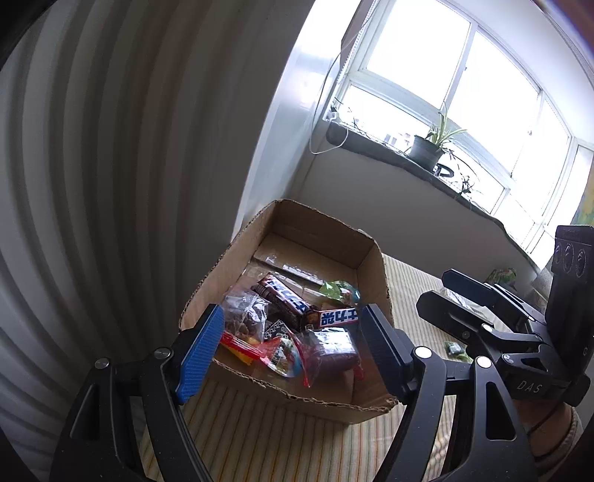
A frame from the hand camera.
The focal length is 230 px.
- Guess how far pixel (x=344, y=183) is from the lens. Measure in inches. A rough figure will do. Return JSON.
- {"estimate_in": 31}
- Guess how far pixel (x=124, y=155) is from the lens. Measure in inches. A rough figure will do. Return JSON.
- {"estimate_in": 7}
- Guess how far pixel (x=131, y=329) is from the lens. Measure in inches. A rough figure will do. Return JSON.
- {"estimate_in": 12}
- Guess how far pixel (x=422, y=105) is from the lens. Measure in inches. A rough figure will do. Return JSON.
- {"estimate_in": 45}
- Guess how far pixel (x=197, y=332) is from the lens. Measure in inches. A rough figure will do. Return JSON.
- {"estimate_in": 3}
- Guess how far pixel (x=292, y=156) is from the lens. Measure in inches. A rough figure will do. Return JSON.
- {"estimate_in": 18}
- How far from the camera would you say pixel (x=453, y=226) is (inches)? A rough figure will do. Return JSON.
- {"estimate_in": 31}
